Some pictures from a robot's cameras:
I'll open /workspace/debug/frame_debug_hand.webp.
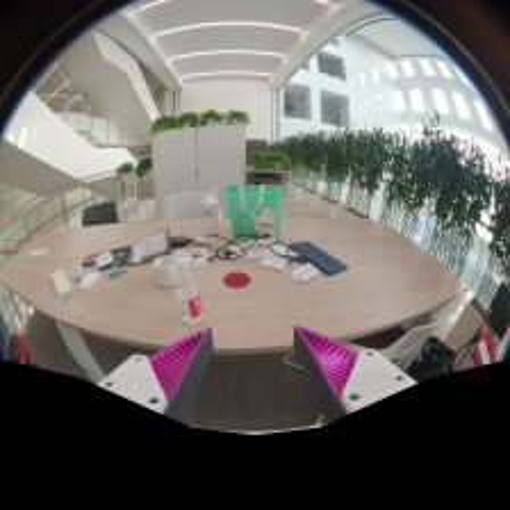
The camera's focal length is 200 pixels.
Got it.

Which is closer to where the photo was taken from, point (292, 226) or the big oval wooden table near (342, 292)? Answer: the big oval wooden table near (342, 292)
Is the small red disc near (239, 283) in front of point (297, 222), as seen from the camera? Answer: yep
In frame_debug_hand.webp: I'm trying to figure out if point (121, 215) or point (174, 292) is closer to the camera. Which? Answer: point (174, 292)
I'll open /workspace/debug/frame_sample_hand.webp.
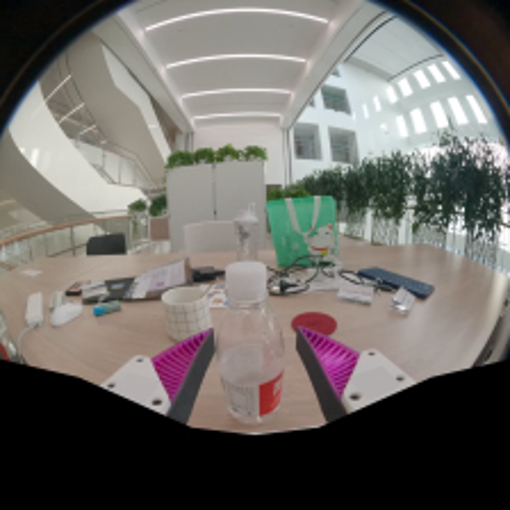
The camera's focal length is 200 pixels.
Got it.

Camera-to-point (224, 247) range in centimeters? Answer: 119.8 cm
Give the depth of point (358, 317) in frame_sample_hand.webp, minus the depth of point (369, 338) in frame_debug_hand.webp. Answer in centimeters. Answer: -10.9 cm
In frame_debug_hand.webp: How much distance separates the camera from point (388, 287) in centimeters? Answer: 60.9 cm
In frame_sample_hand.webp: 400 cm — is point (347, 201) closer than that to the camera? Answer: yep
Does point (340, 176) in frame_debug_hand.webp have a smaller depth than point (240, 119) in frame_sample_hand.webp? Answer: yep
